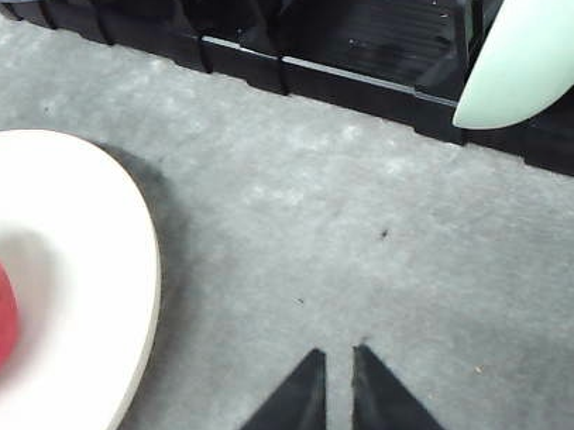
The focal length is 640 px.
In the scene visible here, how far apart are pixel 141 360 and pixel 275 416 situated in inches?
6.24

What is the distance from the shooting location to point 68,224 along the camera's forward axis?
1.043 feet

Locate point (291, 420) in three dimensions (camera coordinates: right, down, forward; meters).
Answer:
(0.001, 0.030, 0.094)

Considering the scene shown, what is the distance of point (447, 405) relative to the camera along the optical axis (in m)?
0.22

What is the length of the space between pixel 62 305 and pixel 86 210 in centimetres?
4.6

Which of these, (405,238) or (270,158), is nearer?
(405,238)

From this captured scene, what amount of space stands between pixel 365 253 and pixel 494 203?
54 mm

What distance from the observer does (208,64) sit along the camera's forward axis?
1.082ft

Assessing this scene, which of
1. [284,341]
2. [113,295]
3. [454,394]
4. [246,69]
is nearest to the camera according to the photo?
[454,394]

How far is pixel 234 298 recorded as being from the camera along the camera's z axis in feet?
0.87

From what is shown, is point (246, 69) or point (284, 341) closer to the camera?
point (284, 341)

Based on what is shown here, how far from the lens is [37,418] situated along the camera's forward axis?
0.880 feet

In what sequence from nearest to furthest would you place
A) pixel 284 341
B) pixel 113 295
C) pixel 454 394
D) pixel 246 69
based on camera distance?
pixel 454 394 → pixel 284 341 → pixel 113 295 → pixel 246 69

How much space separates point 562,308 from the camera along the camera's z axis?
21.8 cm

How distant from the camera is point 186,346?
263 millimetres

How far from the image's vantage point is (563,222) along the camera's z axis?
0.23 metres

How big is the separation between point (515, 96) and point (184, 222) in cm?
16.9

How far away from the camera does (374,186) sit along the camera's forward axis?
268mm

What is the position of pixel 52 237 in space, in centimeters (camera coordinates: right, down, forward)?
(-11.2, 1.1, 31.8)

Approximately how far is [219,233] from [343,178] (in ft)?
0.20

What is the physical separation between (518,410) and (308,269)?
0.10m

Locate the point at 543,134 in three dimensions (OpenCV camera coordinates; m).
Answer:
(0.095, -0.030, 0.230)
